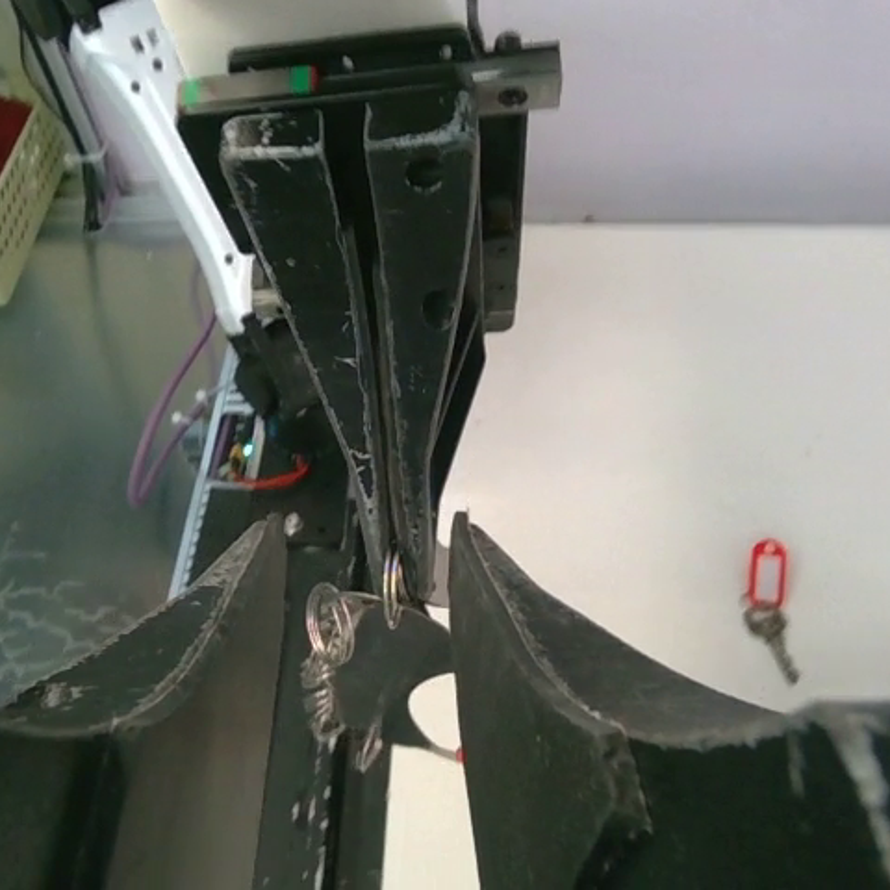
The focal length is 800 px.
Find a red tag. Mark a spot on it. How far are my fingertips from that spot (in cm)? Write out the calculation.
Where the fingertips would meet: at (365, 536), depth ≈ 14.9 cm
Red tag: at (768, 557), depth ≈ 53.8 cm
Ahead = object depth - fingertip depth = 53.8 - 14.9 = 38.9 cm
Right of the fingertips ≈ 26.8 cm
Down from the fingertips ≈ 5.9 cm
Straight-line distance = √(ahead² + right² + down²) = √(38.9² + 26.8² + 5.9²) = 47.6 cm
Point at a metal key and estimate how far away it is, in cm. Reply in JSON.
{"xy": [762, 616], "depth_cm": 52.2}
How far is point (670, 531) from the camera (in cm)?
56.6
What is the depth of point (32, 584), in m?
0.57
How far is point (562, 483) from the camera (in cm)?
59.4
